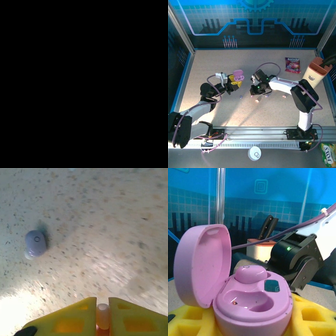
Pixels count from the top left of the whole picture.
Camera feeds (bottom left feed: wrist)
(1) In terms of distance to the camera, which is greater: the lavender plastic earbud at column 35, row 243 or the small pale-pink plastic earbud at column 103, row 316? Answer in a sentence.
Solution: Checking the lavender plastic earbud at column 35, row 243 against the small pale-pink plastic earbud at column 103, row 316, the farther from the camera turns out to be the lavender plastic earbud.
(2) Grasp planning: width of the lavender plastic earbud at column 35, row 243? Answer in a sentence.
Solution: The real-world width of the lavender plastic earbud at column 35, row 243 is close to 1.6 centimeters.
